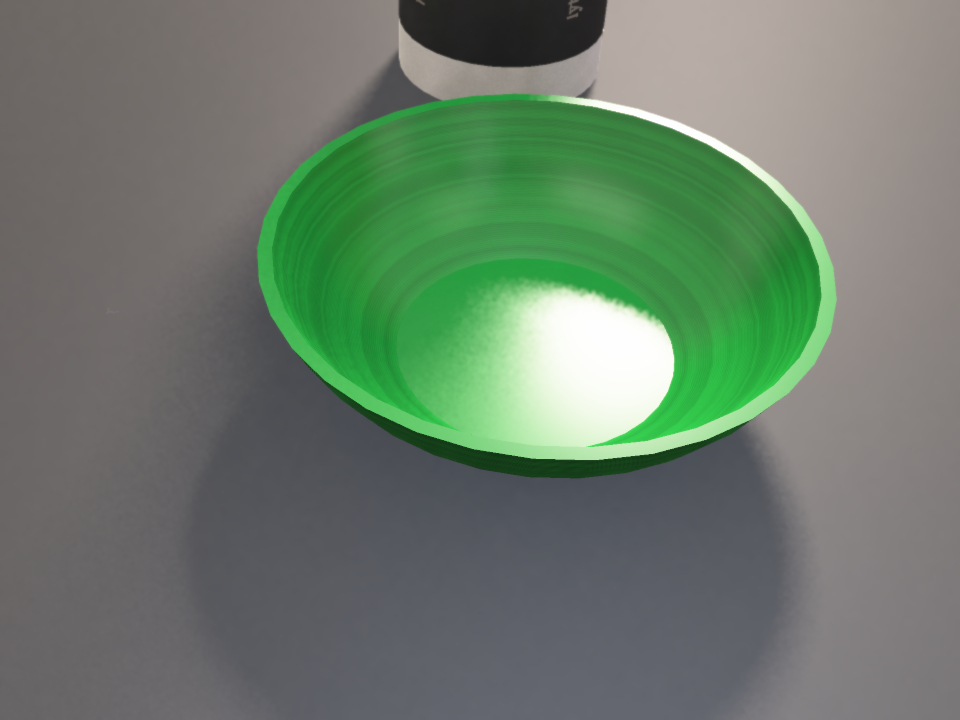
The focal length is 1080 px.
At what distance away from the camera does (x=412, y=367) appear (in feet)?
0.80

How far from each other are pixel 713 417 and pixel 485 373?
5.3 cm

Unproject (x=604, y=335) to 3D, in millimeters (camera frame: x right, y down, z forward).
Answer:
(29, -6, 253)

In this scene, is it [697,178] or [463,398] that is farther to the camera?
[697,178]

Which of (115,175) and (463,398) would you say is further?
(115,175)

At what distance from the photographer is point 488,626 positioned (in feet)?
0.66

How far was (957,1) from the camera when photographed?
39.9cm

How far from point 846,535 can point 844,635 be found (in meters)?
0.02

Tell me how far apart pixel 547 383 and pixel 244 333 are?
2.86 inches

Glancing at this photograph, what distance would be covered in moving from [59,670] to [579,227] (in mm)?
157

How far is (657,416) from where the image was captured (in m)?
0.23

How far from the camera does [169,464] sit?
0.737 ft

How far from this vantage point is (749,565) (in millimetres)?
213

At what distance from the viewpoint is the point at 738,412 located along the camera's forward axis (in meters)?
0.20

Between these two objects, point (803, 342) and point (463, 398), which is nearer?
point (803, 342)

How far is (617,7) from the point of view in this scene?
1.256 feet

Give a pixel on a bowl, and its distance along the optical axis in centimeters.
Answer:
[545,283], 26.6 centimeters

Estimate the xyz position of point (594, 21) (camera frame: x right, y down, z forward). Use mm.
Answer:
(34, -102, 325)
